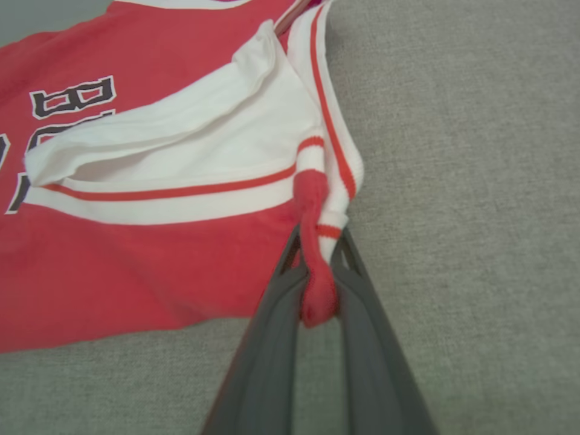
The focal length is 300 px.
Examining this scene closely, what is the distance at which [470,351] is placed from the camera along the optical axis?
10.1 centimetres

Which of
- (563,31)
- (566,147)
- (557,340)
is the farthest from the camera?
(563,31)

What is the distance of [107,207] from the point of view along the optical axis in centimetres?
14.4

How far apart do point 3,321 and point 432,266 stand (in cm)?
19.2

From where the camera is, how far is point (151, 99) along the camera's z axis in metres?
0.18

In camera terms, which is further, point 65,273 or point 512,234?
point 65,273

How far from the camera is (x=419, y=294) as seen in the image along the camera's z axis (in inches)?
4.34

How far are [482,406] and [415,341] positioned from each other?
0.03m

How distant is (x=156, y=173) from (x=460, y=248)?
0.14m

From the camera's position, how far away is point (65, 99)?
0.20m

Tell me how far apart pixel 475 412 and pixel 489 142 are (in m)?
0.11

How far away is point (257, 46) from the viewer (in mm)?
148

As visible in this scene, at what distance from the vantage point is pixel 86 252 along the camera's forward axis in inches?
5.73

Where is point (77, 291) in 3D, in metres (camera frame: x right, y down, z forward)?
(-0.095, 0.033, 0.141)

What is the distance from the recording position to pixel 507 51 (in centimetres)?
14.3

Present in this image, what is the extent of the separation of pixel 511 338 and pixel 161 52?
0.789 ft

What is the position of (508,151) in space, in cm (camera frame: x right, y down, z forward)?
(9.9, -3.0, 12.2)

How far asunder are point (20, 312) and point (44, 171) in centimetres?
6.6

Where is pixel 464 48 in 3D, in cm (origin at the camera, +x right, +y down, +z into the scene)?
(9.5, -9.3, 15.0)

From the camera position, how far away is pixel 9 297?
147mm

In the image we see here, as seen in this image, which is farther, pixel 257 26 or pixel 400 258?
pixel 257 26

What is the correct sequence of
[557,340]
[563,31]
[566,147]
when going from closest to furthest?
[557,340], [566,147], [563,31]
